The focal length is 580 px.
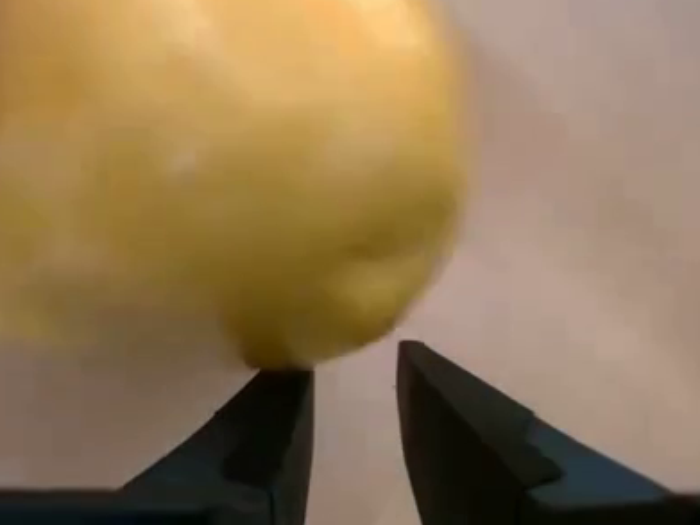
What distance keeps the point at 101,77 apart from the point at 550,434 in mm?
69

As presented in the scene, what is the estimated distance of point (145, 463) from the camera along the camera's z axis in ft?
0.374

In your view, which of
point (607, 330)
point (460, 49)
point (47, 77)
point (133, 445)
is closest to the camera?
point (47, 77)

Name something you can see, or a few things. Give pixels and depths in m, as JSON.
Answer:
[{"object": "yellow fruit", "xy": [201, 138], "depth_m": 0.070}]

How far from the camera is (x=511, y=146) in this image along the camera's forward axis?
0.150 metres

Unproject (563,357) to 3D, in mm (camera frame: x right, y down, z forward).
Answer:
(57, 26, 160)

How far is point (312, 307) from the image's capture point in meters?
0.084

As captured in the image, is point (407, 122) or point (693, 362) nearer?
point (407, 122)

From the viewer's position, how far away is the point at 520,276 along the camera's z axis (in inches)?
6.00

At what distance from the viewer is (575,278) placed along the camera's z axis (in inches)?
6.33

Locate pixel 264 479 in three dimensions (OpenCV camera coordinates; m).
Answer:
(-0.009, 0.022, 0.057)

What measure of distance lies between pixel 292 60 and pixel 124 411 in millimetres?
78

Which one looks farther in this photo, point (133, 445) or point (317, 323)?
point (133, 445)

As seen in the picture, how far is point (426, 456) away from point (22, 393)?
0.074m

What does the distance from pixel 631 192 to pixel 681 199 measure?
2.1cm

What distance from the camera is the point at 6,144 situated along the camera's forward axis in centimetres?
7.4

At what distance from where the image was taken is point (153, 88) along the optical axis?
6.8 cm

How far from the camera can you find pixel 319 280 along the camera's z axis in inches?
3.21
